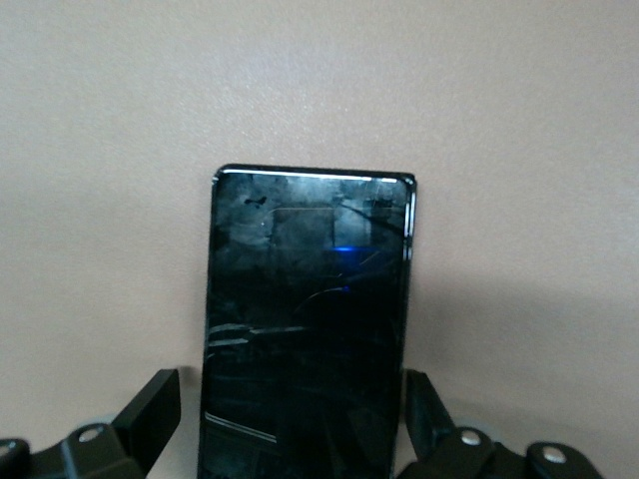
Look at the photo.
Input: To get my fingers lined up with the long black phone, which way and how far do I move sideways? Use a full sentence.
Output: The left/right displacement of the long black phone relative to the tool tip is 0.5 centimetres to the right.
